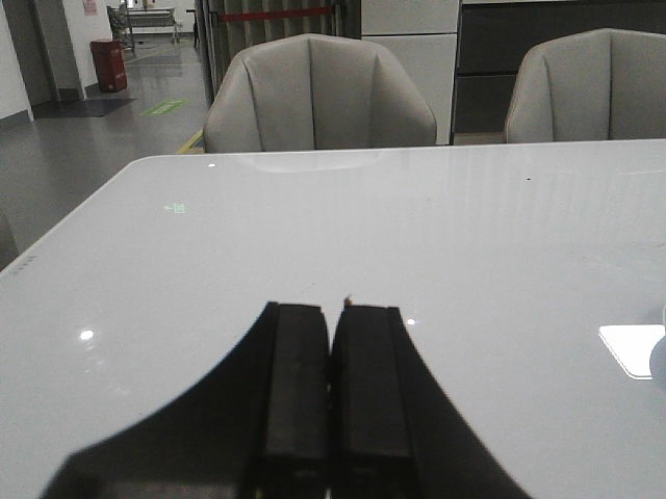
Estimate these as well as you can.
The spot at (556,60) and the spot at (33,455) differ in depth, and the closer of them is the spot at (33,455).
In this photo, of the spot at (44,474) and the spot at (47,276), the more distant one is the spot at (47,276).
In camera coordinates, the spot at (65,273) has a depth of 0.521 metres.
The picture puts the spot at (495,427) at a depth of 0.323 metres.
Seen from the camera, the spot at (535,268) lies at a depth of 0.500 metres.
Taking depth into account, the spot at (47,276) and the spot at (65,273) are 0.016 metres apart.
